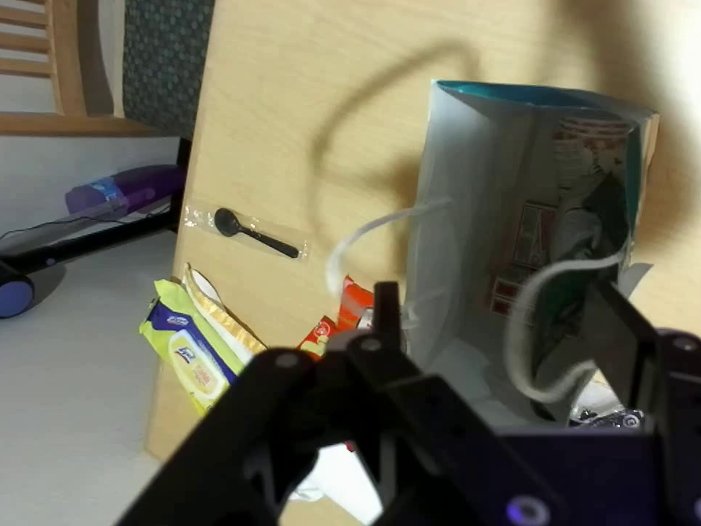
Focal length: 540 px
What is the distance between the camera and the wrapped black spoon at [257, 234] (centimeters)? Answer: 71.8 centimeters
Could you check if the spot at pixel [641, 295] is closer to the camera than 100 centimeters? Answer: yes
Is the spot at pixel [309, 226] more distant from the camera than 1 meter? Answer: no
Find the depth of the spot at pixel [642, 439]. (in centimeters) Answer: 9.2 centimeters
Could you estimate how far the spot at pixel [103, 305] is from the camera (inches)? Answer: 51.1 inches
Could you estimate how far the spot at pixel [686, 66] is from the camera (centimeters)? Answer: 44.4 centimeters
